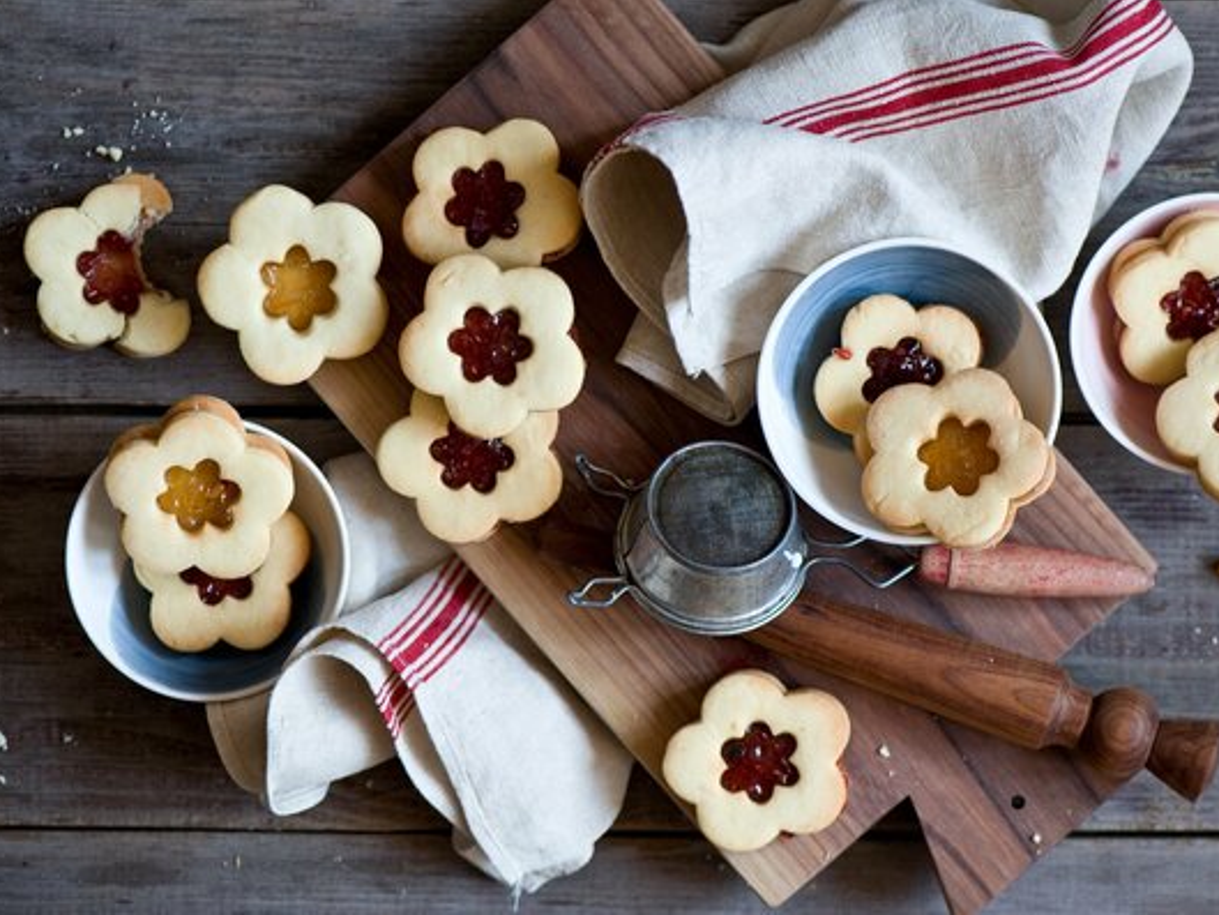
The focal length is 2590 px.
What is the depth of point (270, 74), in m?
0.931
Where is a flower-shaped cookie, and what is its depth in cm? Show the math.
Position in the image: (296, 284)
Endpoints: (273, 185), (316, 369)
Span in the image = sqrt((316 - 273)^2 + (369 - 185)^2) = 189 px
Real span: about 6.4 cm
Depth = focal length * real span / span in the image = 2590 * 6.4 / 189 = 87.7 cm
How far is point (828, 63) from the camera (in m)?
0.869
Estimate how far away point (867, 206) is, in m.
0.870
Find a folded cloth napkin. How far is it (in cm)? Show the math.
Position in the image: (429, 704)
Endpoints: (328, 625), (595, 837)
Span in the image = sqrt((595 - 328)^2 + (837 - 625)^2) = 341 px
Real span: about 11.9 cm
Depth = focal length * real span / span in the image = 2590 * 11.9 / 341 = 90.4 cm
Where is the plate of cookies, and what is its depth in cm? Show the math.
Position in the image: (203, 554)
Endpoints: (176, 697), (231, 409)
Span in the image = sqrt((231 - 176)^2 + (697 - 409)^2) = 293 px
Real span: about 10.0 cm
Depth = focal length * real span / span in the image = 2590 * 10.0 / 293 = 88.4 cm
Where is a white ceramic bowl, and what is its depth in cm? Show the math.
Position in the image: (821, 335)
Endpoints: (766, 439), (1012, 284)
Span in the image = sqrt((1012 - 766)^2 + (439 - 284)^2) = 291 px
Real span: about 9.8 cm
Depth = focal length * real span / span in the image = 2590 * 9.8 / 291 = 87.2 cm
